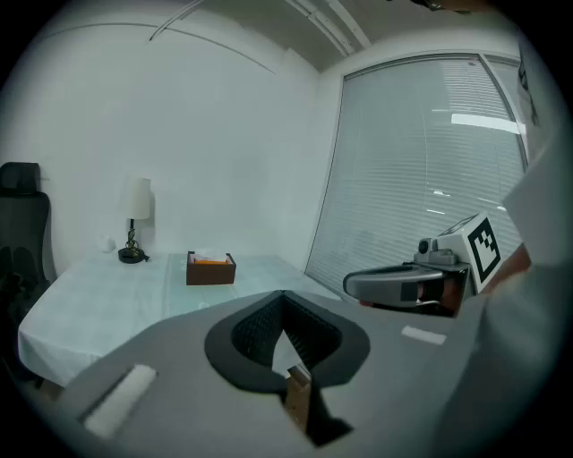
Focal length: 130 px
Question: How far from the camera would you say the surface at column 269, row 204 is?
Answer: The surface at column 269, row 204 appears at a camera distance of 97.0 centimeters.

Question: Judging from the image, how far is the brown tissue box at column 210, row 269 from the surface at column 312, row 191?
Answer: The vector from the brown tissue box at column 210, row 269 to the surface at column 312, row 191 has a length of 76.9 centimeters.

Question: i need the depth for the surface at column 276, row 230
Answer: The surface at column 276, row 230 sits 105.8 centimeters from the camera.

